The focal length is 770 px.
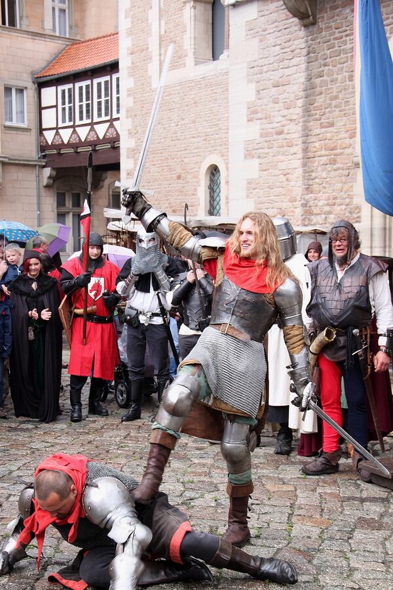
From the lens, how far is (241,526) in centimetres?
398

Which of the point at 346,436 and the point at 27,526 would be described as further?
the point at 346,436

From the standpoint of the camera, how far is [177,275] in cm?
732

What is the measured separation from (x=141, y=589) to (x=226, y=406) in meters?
0.93

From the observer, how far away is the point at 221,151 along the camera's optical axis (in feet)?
51.3

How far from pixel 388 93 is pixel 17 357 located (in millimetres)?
4326

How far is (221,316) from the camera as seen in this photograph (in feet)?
12.9

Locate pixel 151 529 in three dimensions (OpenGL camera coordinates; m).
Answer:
(-0.20, -1.02, -3.36)

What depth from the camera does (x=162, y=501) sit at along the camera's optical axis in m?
3.47

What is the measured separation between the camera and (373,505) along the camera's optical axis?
186 inches

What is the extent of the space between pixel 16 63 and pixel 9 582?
2517 centimetres

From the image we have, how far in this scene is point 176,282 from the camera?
278 inches

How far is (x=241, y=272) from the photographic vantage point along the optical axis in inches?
155

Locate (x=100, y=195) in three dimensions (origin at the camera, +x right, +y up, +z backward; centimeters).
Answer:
(-346, 358, -2767)

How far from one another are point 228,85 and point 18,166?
14.1 metres

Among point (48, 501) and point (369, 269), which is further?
point (369, 269)

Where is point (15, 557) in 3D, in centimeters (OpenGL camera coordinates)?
(-84, -122, -357)

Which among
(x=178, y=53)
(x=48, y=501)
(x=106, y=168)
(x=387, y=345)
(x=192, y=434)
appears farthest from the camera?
(x=106, y=168)

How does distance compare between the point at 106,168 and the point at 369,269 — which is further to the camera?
the point at 106,168

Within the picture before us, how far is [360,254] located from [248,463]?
6.84 feet

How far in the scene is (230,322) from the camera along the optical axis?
3.88 m

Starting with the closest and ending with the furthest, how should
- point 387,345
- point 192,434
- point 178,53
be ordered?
point 192,434 < point 387,345 < point 178,53

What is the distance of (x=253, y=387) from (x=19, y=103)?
972 inches
